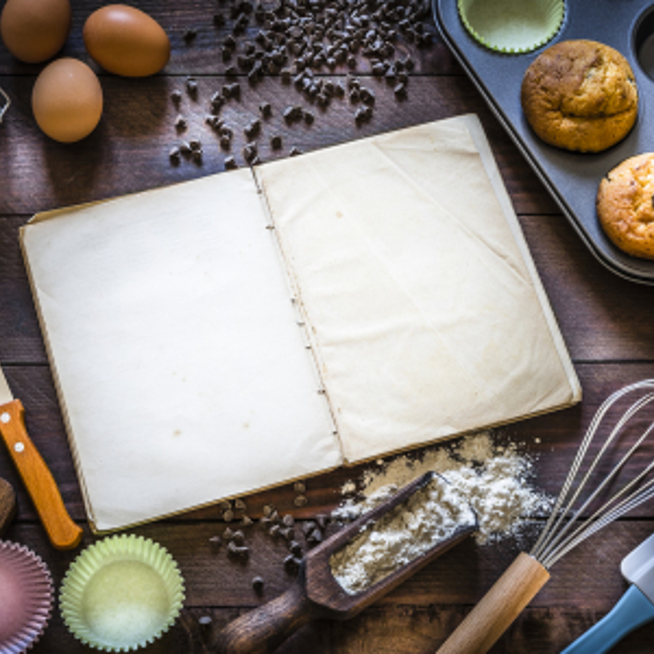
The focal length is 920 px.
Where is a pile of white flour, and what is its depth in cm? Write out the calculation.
Location: (465, 480)
Edge pixels: (345, 485), (550, 498)
Apparent size = sqrt((550 - 345)^2 + (498 - 485)^2) = 205 px
True size ≈ 12.7 cm
Distance = focal length * true size / apparent size = 920 * 12.7 / 205 = 57.0 cm
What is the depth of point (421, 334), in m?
0.584
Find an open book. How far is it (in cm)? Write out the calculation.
Location: (291, 321)
Edge pixels: (55, 373), (530, 264)
Apparent size = sqrt((530 - 55)^2 + (373 - 264)^2) = 487 px
True size ≈ 30.8 cm
Distance = focal length * true size / apparent size = 920 * 30.8 / 487 = 58.2 cm
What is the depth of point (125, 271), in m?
0.586
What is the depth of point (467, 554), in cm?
56.8
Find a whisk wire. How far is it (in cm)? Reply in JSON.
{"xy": [639, 485], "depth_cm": 58.3}
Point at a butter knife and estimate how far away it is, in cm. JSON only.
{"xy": [14, 430], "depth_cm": 55.8}
